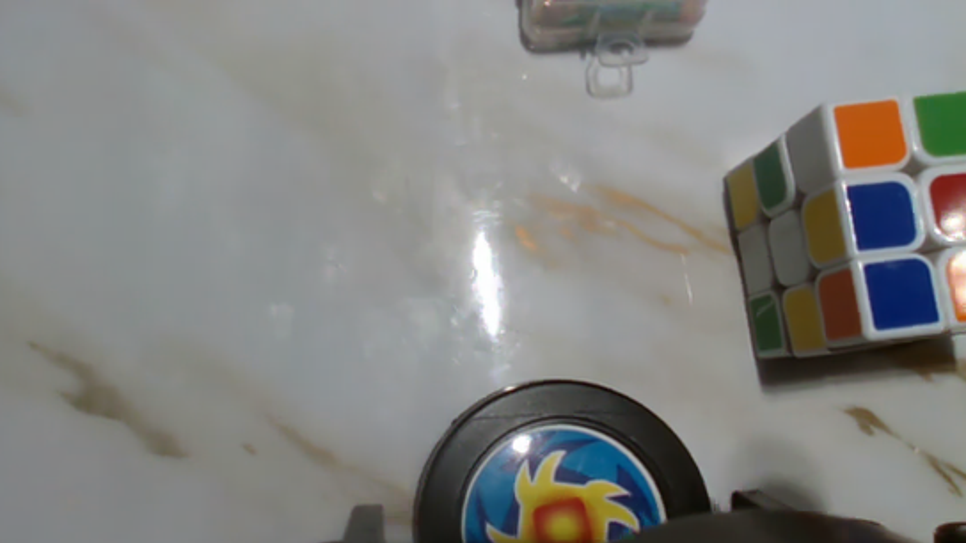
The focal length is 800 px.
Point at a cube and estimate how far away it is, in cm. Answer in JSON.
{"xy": [849, 135], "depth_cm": 18.0}
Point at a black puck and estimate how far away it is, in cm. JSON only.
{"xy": [562, 471], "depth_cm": 19.8}
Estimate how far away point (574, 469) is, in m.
0.198
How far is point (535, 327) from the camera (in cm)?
23.2
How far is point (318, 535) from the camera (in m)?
0.226
